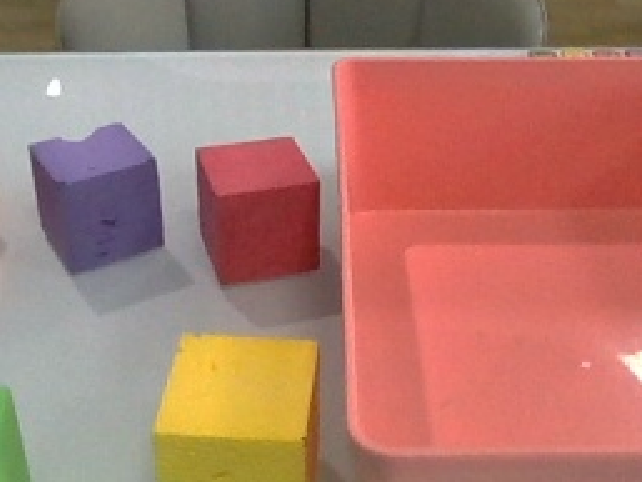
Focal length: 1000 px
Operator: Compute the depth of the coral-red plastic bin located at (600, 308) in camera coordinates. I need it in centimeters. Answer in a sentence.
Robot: Along the camera's viewing axis, the coral-red plastic bin located at (600, 308) is 55.6 cm out.
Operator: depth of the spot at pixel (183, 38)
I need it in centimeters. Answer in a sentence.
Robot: In camera coordinates, the spot at pixel (183, 38) has a depth of 104.9 cm.
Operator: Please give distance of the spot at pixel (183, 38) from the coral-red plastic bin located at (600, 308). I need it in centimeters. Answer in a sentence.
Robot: The vector from the spot at pixel (183, 38) to the coral-red plastic bin located at (600, 308) has a length of 63.0 cm.
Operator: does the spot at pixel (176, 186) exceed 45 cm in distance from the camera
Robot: Yes
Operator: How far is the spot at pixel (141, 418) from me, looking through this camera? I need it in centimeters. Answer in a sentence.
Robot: From the viewpoint of this photo, the spot at pixel (141, 418) is 48.3 cm away.
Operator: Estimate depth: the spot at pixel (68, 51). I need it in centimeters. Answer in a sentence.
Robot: Along the camera's viewing axis, the spot at pixel (68, 51) is 94.4 cm out.
